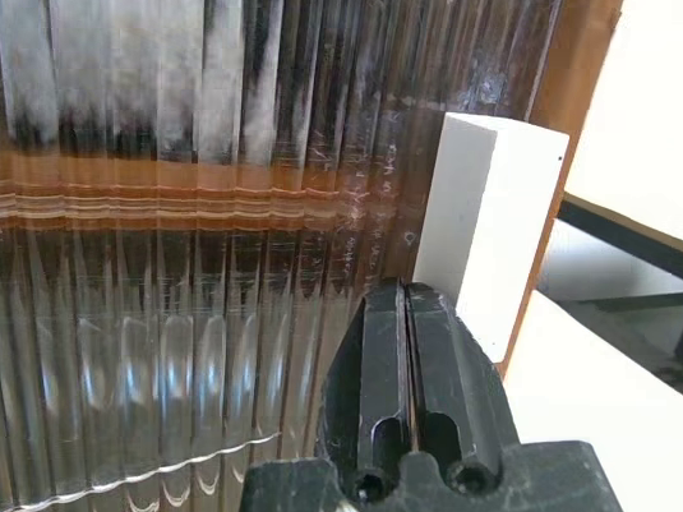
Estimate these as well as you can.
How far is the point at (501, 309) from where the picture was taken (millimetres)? 108 mm.
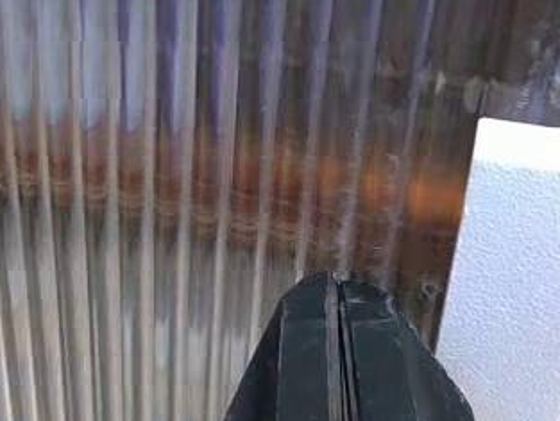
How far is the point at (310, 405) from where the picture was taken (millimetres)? 78 mm.
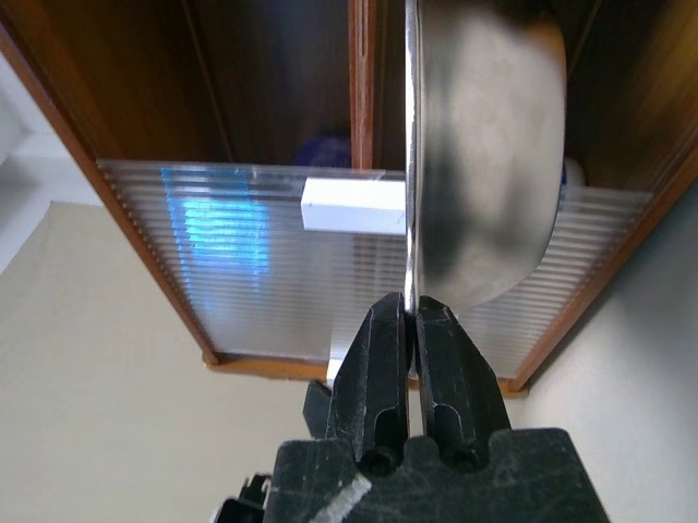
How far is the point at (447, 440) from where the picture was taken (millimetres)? 67 mm.
